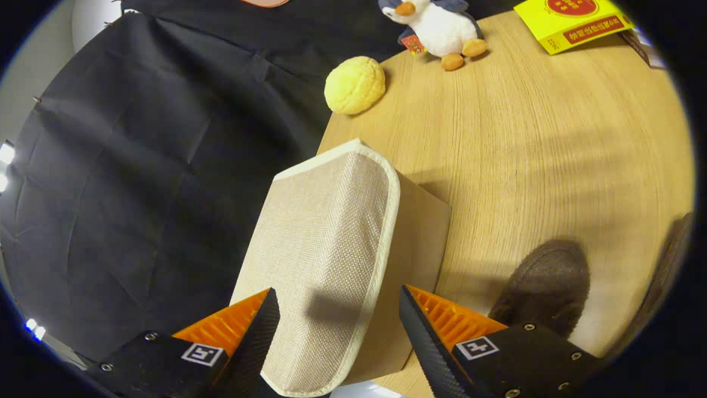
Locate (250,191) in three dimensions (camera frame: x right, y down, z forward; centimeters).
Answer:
(-40.0, -3.2, 90.9)

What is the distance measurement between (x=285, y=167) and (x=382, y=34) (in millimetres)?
702

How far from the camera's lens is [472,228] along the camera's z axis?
0.270m

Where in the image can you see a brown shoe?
(549, 279)

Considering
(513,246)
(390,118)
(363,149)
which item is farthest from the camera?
(390,118)

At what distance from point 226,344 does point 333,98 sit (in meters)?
0.556

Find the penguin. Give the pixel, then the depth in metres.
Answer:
(436, 23), 0.312 metres

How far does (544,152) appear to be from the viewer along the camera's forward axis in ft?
0.732

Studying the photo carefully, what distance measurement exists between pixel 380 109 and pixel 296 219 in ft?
1.331

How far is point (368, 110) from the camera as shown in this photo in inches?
21.71

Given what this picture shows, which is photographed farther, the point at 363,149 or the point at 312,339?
the point at 363,149

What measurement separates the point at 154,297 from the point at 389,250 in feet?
3.149

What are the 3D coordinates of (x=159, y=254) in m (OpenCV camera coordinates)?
(-0.694, 0.243, 0.673)

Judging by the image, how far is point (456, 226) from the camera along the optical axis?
0.942 ft

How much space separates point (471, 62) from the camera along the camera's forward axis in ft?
1.159

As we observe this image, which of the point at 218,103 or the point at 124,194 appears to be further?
the point at 218,103

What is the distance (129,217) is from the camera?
615mm

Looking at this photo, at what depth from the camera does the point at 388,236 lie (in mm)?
182

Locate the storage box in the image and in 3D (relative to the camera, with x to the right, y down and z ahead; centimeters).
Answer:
[327,257], at (-1.8, 4.6, 16.4)

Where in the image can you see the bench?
(545, 136)

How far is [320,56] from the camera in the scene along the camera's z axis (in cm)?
82.1
